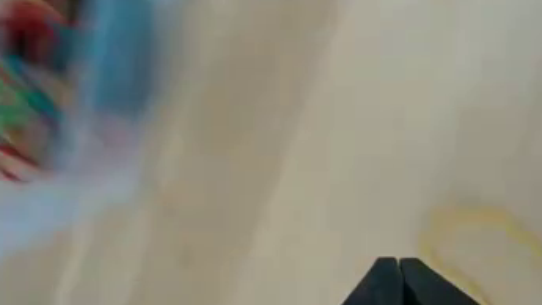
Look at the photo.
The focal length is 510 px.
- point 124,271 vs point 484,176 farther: Point 124,271
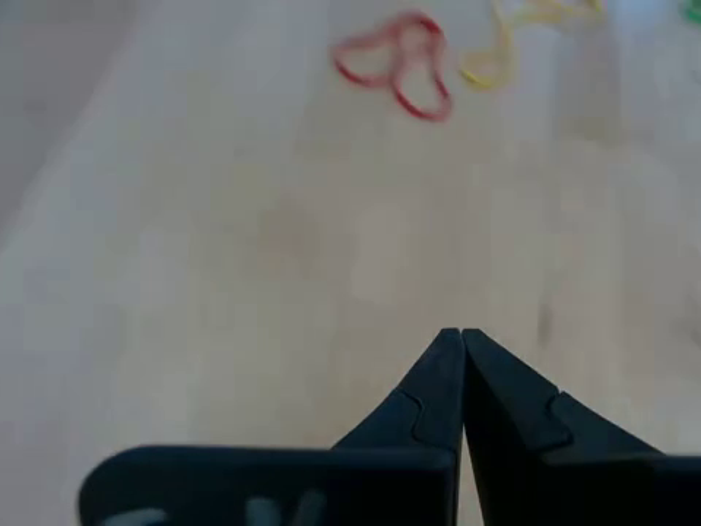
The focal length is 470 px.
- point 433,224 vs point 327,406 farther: Point 433,224
